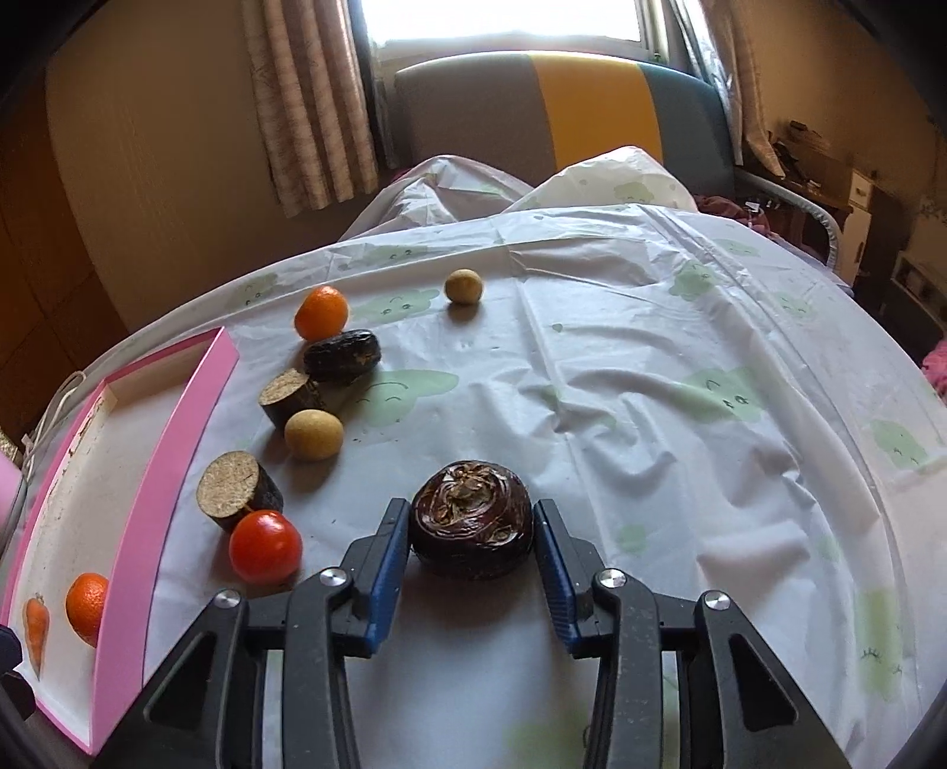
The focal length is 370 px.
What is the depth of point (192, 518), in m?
0.146
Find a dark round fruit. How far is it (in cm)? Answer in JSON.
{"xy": [472, 513], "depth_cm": 10.8}
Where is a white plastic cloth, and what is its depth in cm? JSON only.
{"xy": [715, 417], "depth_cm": 14.4}
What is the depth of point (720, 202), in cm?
78.9
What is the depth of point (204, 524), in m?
0.143
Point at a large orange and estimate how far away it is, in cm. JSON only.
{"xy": [320, 316], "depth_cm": 22.2}
